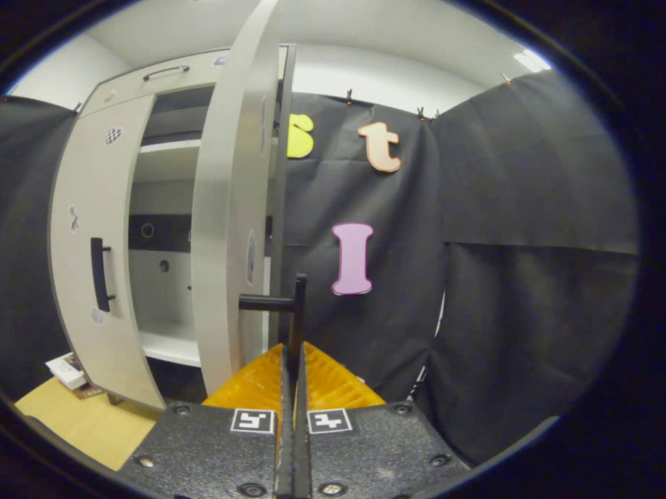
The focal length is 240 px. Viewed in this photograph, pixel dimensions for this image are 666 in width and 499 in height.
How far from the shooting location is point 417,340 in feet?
3.422

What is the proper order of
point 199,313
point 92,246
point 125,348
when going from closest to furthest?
1. point 199,313
2. point 92,246
3. point 125,348

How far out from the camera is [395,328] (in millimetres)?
1021

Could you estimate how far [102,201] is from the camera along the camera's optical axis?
255 mm

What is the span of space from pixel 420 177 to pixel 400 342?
0.901 meters

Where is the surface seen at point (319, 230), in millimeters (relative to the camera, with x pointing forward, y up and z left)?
(915, 83, 50)

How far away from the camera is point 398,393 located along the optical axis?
1.074 metres

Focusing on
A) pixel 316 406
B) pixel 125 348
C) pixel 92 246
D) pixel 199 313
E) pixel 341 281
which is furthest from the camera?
pixel 341 281

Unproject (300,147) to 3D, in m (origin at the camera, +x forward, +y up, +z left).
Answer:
(0.883, 0.485, 0.116)

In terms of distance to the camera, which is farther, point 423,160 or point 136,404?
point 423,160

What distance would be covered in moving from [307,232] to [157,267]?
0.574m

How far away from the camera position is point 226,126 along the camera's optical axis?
8.9 centimetres

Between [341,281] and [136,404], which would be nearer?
[136,404]

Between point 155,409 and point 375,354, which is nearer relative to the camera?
point 155,409

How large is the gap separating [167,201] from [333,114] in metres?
0.841

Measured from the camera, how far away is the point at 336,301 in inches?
37.49

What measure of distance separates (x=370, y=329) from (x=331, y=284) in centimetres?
31.3

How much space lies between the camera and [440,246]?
40.31 inches

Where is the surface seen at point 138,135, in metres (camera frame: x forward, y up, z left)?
(0.263, 0.247, 0.338)

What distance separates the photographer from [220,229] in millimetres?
96

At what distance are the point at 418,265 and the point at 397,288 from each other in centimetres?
15.0

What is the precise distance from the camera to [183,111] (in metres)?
0.387

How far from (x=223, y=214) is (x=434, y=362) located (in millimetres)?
1270
